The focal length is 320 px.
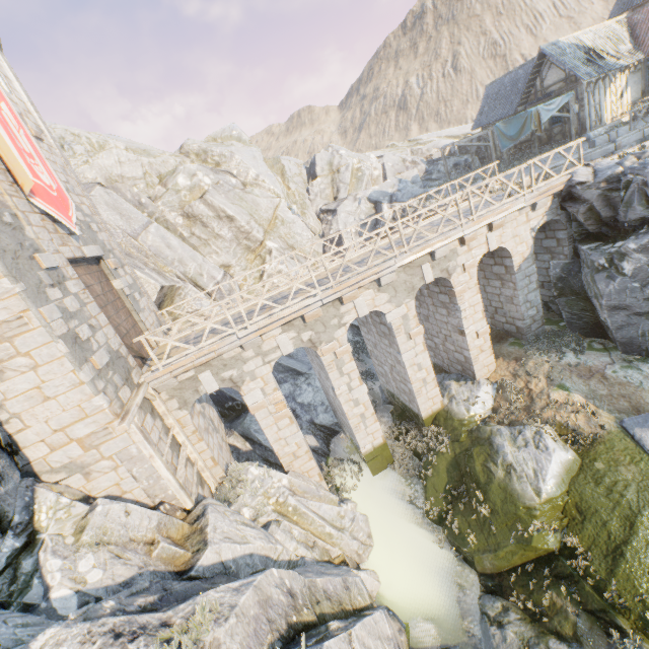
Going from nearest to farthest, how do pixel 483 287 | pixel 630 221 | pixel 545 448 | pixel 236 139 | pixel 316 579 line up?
pixel 316 579
pixel 545 448
pixel 630 221
pixel 483 287
pixel 236 139

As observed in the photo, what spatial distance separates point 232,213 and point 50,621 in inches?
945

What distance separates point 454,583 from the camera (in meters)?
9.62

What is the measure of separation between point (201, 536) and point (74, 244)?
931 centimetres

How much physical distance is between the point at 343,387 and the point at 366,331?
4.14 metres

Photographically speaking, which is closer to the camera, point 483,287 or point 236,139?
point 483,287

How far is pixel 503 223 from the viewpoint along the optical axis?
41.7 feet

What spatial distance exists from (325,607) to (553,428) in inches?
369

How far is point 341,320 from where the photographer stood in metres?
11.7

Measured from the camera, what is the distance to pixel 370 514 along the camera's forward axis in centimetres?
1244

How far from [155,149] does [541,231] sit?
97.8ft

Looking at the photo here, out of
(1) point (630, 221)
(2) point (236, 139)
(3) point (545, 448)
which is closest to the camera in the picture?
(3) point (545, 448)

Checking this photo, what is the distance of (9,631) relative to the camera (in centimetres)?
448

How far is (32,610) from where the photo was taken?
211 inches

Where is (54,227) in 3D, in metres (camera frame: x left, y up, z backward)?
(7.81, 2.80, -9.38)

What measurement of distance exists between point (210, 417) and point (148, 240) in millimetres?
12049

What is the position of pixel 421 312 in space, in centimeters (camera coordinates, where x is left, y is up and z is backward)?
(-486, 59, -1630)

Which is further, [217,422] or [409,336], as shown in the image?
[217,422]

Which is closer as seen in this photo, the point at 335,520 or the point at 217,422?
the point at 335,520

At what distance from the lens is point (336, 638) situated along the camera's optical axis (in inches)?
233

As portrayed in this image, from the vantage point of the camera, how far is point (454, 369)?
1582 cm

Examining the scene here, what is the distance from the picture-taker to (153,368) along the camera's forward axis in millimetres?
9875

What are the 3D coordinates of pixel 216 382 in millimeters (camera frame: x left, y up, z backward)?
(3575, -1930, -10742)
